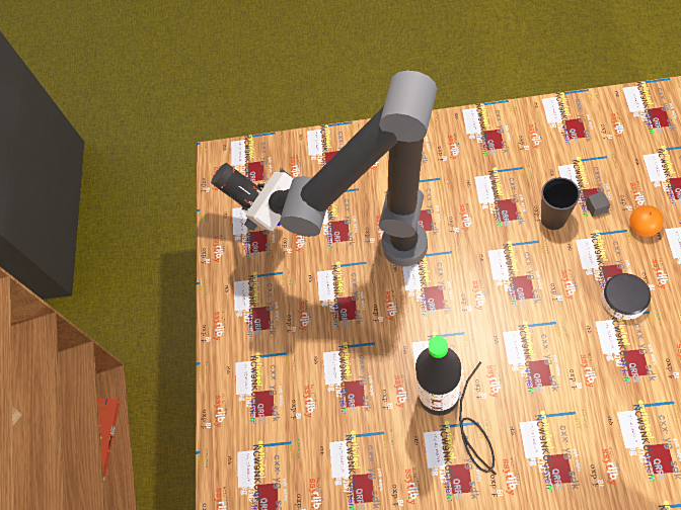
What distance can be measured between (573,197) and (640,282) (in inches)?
8.10

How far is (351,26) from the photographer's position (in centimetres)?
262.4

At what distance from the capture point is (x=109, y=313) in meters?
2.27

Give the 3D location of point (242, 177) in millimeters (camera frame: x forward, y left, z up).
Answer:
(1500, 193, 153)

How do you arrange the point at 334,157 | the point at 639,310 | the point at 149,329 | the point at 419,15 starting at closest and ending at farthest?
the point at 334,157 → the point at 639,310 → the point at 149,329 → the point at 419,15

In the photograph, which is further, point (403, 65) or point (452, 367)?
point (403, 65)

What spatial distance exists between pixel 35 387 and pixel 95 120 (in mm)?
1156

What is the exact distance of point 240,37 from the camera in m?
2.66

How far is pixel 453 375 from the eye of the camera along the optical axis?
123.7cm

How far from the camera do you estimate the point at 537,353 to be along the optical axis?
56.72 inches

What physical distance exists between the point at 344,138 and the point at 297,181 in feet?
1.51

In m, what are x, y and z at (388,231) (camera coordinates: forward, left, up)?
(1.431, -0.091, 0.045)

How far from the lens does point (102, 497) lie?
181.4 centimetres

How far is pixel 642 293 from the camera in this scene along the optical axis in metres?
1.43

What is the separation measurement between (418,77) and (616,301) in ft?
2.05

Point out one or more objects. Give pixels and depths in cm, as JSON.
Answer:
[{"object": "cube", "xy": [598, 203], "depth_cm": 152.1}, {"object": "bottle", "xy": [438, 377], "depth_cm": 122.7}, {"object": "cup", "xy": [557, 197], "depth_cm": 152.6}]

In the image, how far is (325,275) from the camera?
156.2 cm

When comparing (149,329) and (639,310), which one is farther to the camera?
(149,329)
